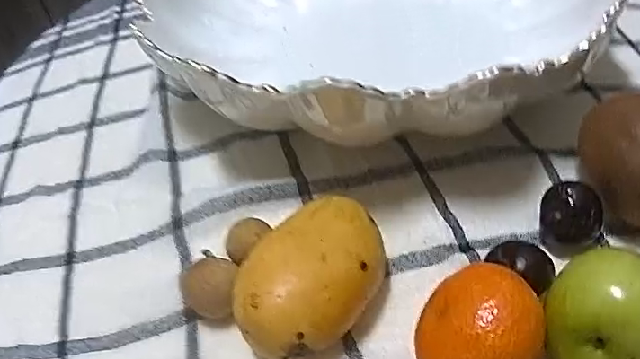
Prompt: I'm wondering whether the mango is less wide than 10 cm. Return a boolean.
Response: True

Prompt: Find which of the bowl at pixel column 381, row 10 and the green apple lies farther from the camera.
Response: bowl

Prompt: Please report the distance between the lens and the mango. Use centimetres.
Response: 19.1

